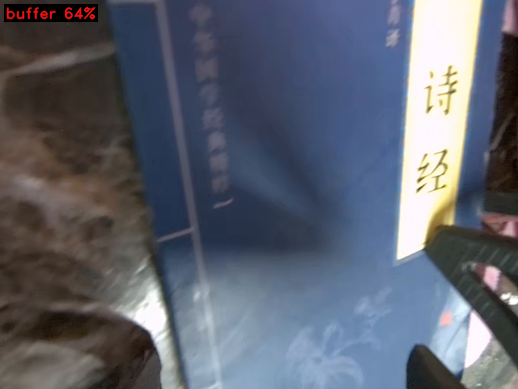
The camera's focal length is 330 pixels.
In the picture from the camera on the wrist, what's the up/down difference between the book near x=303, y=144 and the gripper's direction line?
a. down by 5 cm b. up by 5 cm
b
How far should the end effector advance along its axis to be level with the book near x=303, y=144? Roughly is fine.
3 cm
